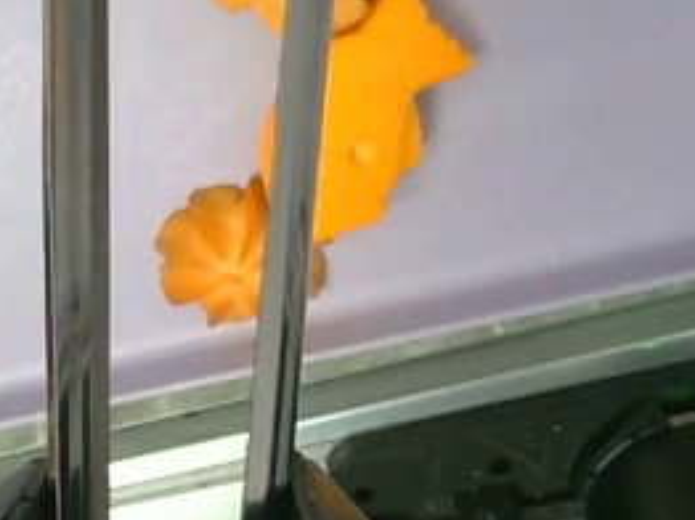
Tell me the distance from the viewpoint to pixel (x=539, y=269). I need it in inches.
11.1 inches
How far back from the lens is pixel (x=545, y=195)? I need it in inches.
10.7 inches
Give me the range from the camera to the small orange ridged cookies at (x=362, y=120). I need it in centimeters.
24.1 centimeters
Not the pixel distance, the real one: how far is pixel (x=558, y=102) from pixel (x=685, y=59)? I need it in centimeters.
2.9 centimeters
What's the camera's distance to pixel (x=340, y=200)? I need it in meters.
0.249 meters
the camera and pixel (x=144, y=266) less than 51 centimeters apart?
yes
